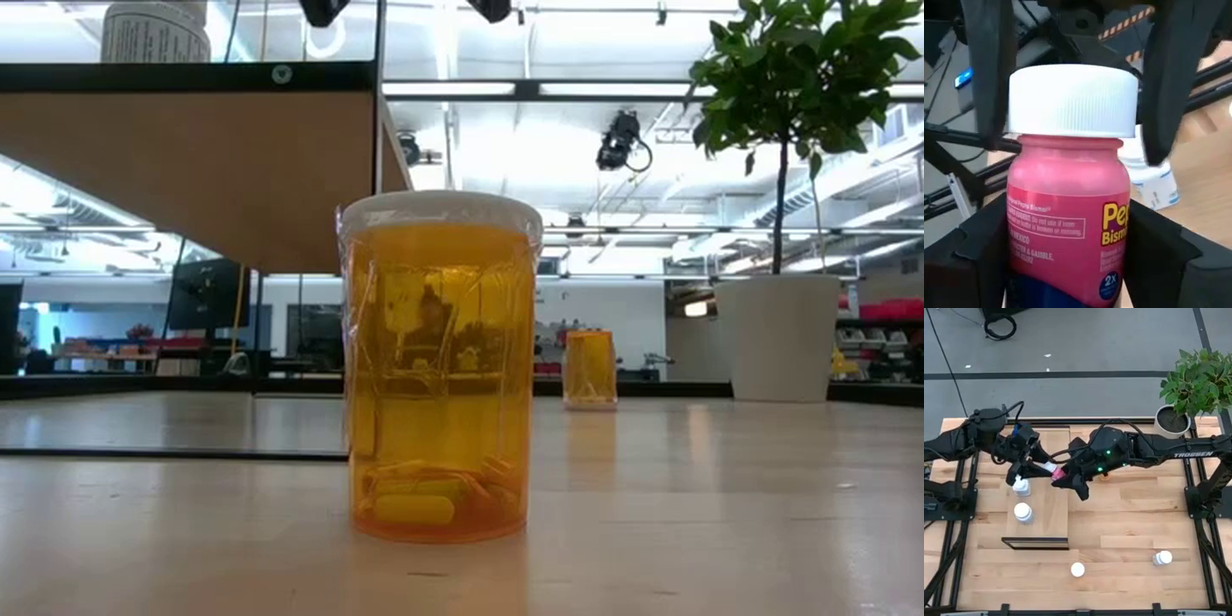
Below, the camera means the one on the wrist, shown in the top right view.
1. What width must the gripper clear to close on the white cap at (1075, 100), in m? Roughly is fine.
Looks like 0.02 m.
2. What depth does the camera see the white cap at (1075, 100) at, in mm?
Its depth is about 72 mm.
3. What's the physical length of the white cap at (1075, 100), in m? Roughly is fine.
0.04 m, roughly.
